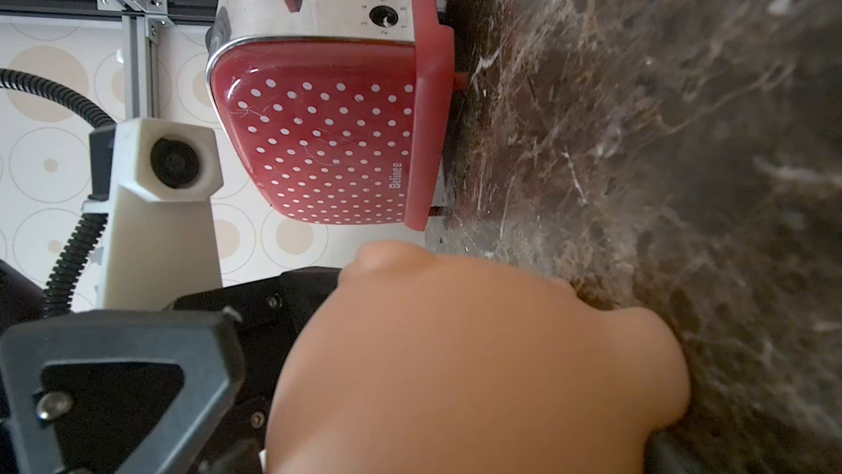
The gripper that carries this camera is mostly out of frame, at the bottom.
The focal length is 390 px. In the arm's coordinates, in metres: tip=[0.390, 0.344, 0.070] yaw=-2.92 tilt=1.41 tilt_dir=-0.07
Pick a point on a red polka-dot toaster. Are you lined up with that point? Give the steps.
Red polka-dot toaster: at (329, 41)
Going straight down, the gripper lands at: (455, 455)
Gap right in the image ≈ -0.207 m
Gap up in the image ≈ 0.140 m
Image right, in the arm's axes = (cos(yaw), sin(yaw)) = (cos(-2.92), sin(-2.92)) = (-0.976, -0.220)
Image up, in the arm's axes = (-sin(yaw), cos(yaw)) = (0.220, -0.976)
Move = gap right × image right + gap up × image up = -0.207 × (-0.976, -0.220) + 0.140 × (0.220, -0.976) = (0.233, -0.091) m
Target = tip + move = (0.390, 0.344) + (0.233, -0.091) = (0.623, 0.253) m
Length of the move = √(0.233² + (-0.091)²) = 0.250 m
Lined up (within 0.02 m)? 0.250 ≥ 0.02, so no
